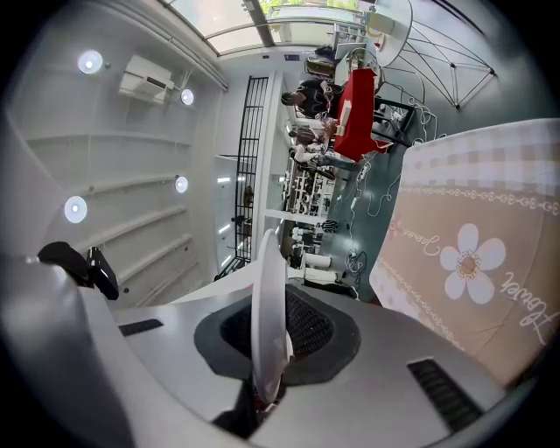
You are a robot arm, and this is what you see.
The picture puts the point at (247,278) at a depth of 9 feet.
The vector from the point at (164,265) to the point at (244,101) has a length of 24 feet.
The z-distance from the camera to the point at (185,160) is 15 feet.
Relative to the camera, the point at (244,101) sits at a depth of 13 feet.
